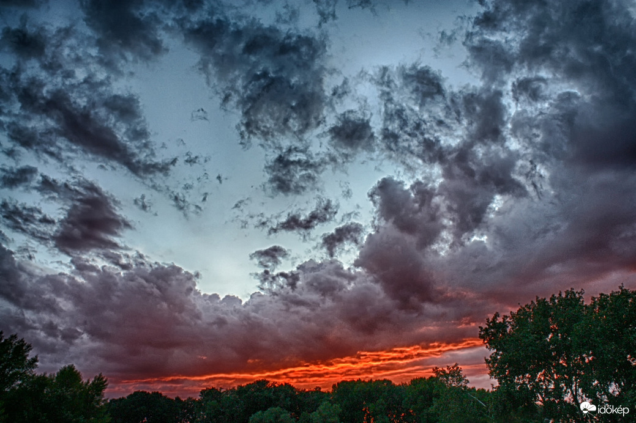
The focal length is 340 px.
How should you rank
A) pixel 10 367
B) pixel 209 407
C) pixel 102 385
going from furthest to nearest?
pixel 209 407
pixel 102 385
pixel 10 367

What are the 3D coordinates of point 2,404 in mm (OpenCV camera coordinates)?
(-33870, 20750, 36375)

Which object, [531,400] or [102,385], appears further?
[102,385]

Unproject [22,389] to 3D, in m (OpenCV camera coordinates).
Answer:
(-36.68, 22.14, 42.00)

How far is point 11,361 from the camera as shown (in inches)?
1693

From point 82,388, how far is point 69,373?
3.27 meters

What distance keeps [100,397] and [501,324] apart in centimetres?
6122

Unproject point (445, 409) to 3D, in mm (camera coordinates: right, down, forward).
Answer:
(15966, 24712, 42250)

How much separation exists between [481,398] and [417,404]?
44.9 ft

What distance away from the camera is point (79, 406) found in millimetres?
48750

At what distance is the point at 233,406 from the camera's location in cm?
6469

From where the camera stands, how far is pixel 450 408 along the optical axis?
40.8 meters

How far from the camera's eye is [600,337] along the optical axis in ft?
98.7

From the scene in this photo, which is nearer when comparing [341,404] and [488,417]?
[488,417]

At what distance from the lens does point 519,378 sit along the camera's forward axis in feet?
115

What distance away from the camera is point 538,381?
3394 centimetres

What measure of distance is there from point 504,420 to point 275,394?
45.6m

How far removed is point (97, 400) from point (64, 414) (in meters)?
15.3

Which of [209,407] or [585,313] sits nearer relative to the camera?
[585,313]

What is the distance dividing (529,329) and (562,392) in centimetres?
611

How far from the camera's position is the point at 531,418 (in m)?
33.8

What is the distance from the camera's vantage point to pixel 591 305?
33375 millimetres

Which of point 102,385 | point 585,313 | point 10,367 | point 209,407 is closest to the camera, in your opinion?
point 585,313
